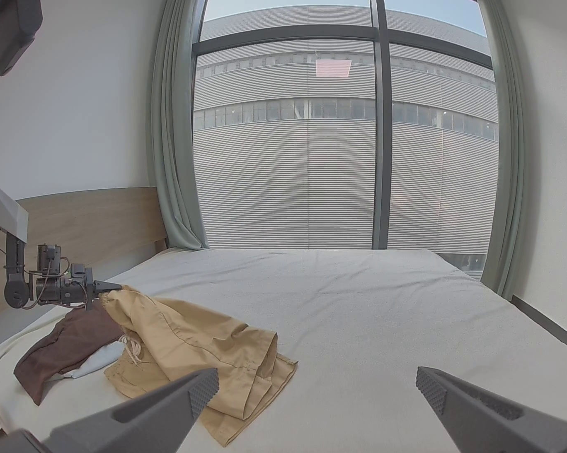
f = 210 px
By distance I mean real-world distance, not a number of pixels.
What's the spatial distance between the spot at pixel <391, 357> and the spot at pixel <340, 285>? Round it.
Somewhere around 44 centimeters.
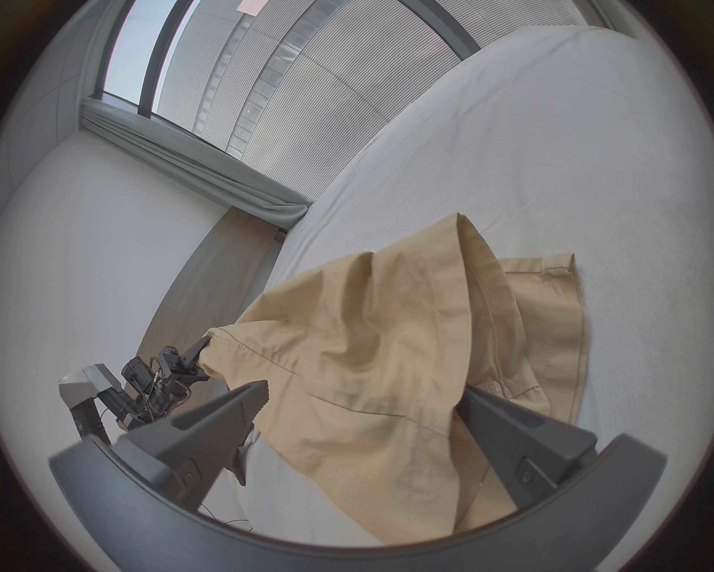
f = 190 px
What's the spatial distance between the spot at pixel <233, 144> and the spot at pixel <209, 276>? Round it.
Somewhere around 85 centimeters.
